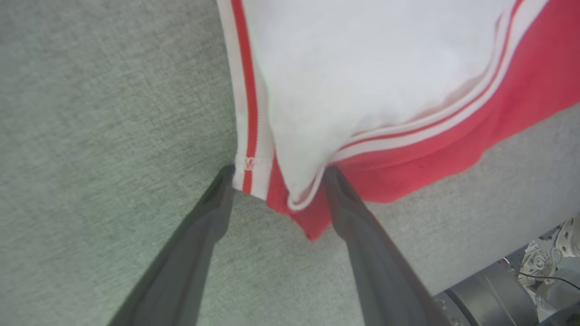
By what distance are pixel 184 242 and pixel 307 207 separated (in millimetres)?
54

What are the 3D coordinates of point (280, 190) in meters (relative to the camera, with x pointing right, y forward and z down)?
(-0.004, 0.098, 0.016)

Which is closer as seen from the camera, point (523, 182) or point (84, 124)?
point (84, 124)

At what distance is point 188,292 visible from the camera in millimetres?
60

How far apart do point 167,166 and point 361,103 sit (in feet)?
0.267

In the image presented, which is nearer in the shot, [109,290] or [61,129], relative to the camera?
[61,129]

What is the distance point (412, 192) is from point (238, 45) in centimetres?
10.7

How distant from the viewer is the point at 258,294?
119 mm

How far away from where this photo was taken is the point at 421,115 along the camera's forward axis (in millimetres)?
95

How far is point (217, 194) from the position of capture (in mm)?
81

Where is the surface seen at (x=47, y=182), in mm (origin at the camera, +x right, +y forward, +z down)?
(-95, 82, 11)

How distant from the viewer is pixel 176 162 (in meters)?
0.087

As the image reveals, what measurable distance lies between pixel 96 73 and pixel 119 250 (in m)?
0.074

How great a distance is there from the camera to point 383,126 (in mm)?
93

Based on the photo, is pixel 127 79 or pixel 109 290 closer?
pixel 127 79

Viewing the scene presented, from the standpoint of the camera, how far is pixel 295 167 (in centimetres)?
9.4

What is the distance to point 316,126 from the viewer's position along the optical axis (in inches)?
3.51

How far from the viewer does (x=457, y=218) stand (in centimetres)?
12.9

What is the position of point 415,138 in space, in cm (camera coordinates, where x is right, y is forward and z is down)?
(5.6, 9.8, -0.7)

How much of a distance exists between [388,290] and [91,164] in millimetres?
110

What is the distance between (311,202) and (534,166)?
0.142m

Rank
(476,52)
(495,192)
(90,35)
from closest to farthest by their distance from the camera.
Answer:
(90,35) < (476,52) < (495,192)

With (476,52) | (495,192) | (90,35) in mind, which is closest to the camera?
(90,35)
